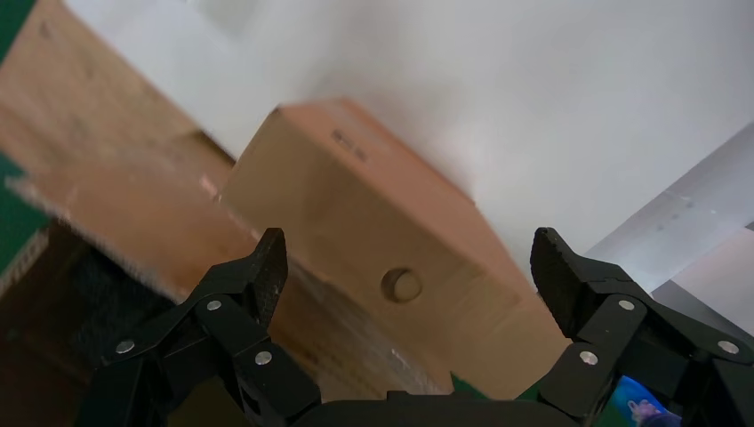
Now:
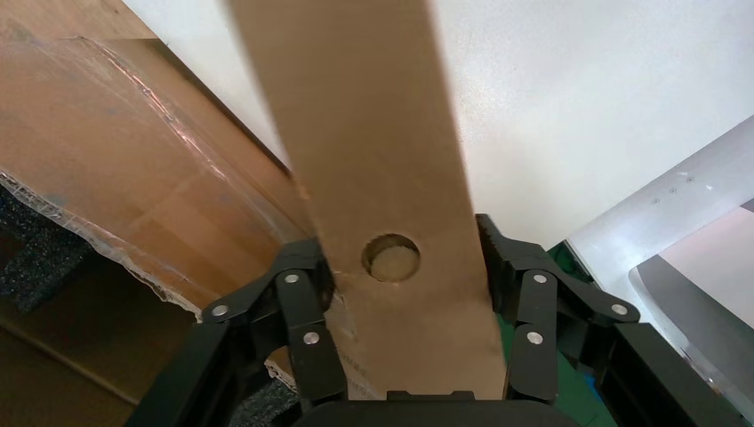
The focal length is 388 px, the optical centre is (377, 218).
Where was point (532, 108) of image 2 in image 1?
[516, 160]
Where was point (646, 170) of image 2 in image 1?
[626, 205]
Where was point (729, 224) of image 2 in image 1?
[736, 246]
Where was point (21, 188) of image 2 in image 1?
[128, 261]
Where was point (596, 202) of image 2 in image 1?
[585, 236]
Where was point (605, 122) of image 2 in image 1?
[582, 167]
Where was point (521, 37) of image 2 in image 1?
[499, 105]
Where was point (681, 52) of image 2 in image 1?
[636, 106]
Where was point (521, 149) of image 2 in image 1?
[511, 196]
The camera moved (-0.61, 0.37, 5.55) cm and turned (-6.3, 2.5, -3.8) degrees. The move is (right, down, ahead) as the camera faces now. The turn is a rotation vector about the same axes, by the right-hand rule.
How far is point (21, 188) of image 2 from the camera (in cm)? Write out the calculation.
In image 1: (128, 261)
Lens distortion: small
Without the rotation = (128, 261) rotated by (6.3, -2.5, 3.8) degrees = (103, 201)
Parallax in x = 103 - 21 = 82 px
Pixels from centre = 103 - 377 = -274 px
Depth = (focal length * move right - pixels from centre * move ahead) / parallax = (388 * (-0.61) - (-274) * 5.55) / 82 = (-236.68 - (-1520.7)) / 82 = 1284.02 / 82 = 15.7 cm
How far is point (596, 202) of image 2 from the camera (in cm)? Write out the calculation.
In image 1: (585, 236)
Lens distortion: small
Without the rotation = (585, 236) rotated by (6.3, -2.5, 3.8) degrees = (563, 206)
Parallax in x = 563 - 596 = -33 px
Pixels from centre = 563 - 377 = 186 px
Depth = (focal length * move right - pixels from centre * move ahead) / parallax = (388 * (-0.61) - 186 * 5.55) / (-33) = (-236.68 - 1032.3) / (-33) = -1268.98 / (-33) = 38.5 cm
